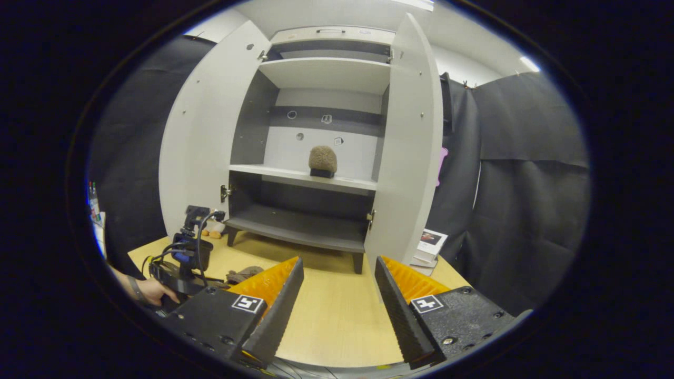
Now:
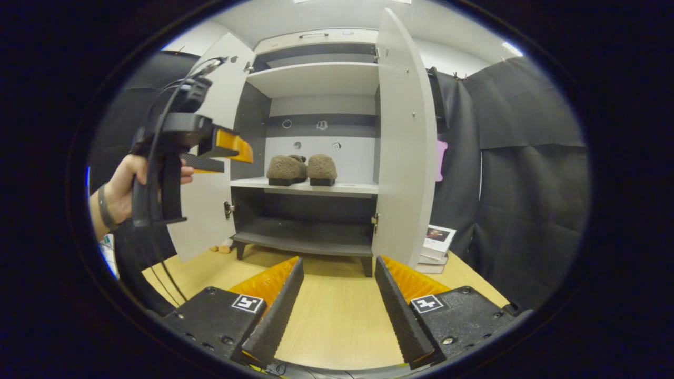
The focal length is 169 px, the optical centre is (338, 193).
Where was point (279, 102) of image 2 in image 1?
[287, 92]
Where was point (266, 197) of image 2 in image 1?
[263, 184]
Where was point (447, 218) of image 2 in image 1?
[440, 223]
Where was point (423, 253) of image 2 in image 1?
[415, 255]
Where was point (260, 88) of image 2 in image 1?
[271, 77]
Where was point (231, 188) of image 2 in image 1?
[230, 172]
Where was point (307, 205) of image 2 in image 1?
[303, 196]
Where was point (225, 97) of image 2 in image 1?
[235, 82]
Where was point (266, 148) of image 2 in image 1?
[268, 136]
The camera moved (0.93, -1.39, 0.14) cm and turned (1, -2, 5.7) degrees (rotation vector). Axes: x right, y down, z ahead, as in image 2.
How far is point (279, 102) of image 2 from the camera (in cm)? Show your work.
Match in image 1: (287, 92)
Lens distortion: too large to triangulate
Estimated depth ~ 67.0 cm
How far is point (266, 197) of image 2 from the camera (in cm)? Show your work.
Match in image 1: (263, 184)
Lens distortion: small
Without the rotation = (263, 184) rotated by (-1, 2, -5.7) degrees = (270, 194)
Shift in x = 270 - 266 = 4 px, too small to triangulate
Estimated depth ~ 74.0 cm
